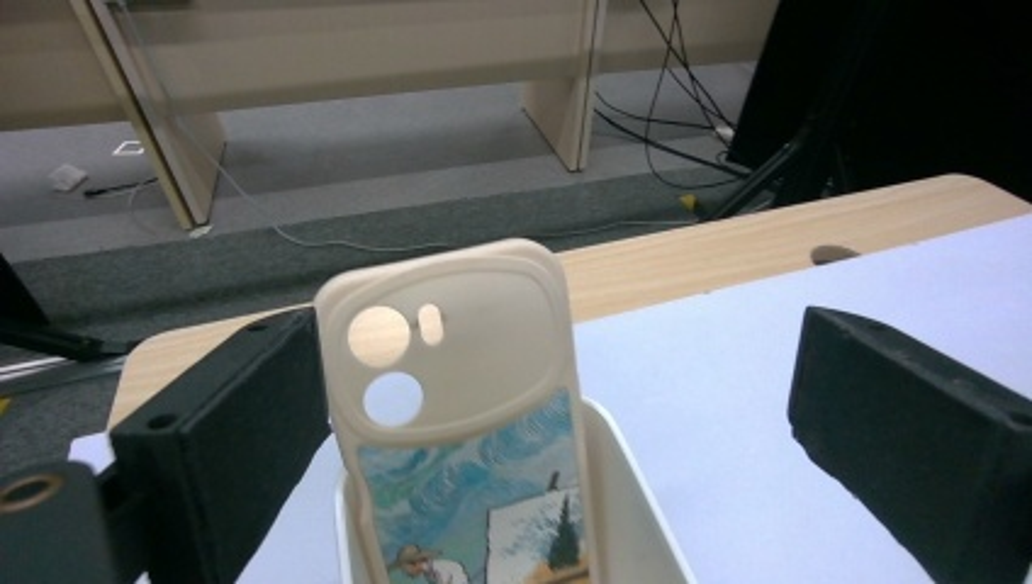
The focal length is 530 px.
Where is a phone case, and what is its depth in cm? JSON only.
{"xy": [446, 332], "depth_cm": 16.6}
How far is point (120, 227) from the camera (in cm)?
155.6
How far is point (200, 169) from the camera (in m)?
1.633
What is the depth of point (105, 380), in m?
1.132
